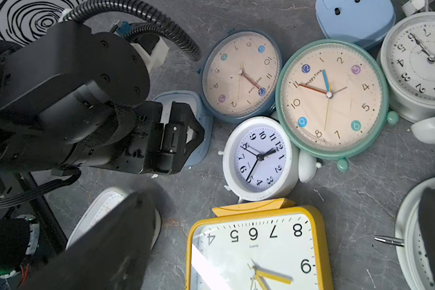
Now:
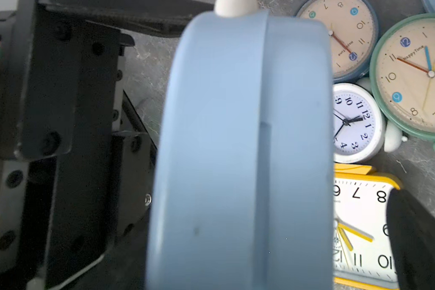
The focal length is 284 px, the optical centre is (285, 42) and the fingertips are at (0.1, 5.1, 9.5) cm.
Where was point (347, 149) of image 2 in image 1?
[262, 186]
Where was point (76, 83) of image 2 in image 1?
out of view
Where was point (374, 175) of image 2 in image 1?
[288, 207]
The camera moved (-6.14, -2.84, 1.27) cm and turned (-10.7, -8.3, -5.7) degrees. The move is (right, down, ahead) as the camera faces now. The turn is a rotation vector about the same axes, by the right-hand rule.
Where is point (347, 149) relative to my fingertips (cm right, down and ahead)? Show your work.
In image 1: (262, 186)
Lens distortion: small
With the camera's turn undone = (262, 186) rotated by (10.7, 8.3, 5.7) degrees = (293, 123)
Disparity in x = 293 - 347 = -54 px
Pixels from centre = 293 - 285 = 8 px
Depth = (focal length * move right - pixels from centre * move ahead) / disparity = (284 * (-6.14) - 8 * 1.27) / (-54) = (-1743.76 - 10.16) / (-54) = -1753.92 / (-54) = 32.5 cm
Right of the camera ~ 7.1 cm
Down from the camera ~ 11.4 cm
From the fingertips = (right, down, depth) - fingertips = (7.1, 11.4, 32.5) - (0.1, 5.1, 9.5) = (7.0, 6.3, 23.0) cm
Would closing now pinch that exact spot? no
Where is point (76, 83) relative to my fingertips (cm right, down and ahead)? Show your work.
In image 1: out of view, so can't triangulate
Estimated depth ~ 11.4 cm
Right of the camera = (x - centre x) * depth / focal length = (76 - 285) * 11.4 / 284 = -8.4 cm
Down from the camera = (y - centre y) * depth / focal length = (83 - 42) * 11.4 / 284 = 1.6 cm
From the fingertips = (right, down, depth) - fingertips = (-8.4, 1.6, 11.4) - (0.1, 5.1, 9.5) = (-8.5, -3.5, 1.9) cm
Would closing now pinch that exact spot? no
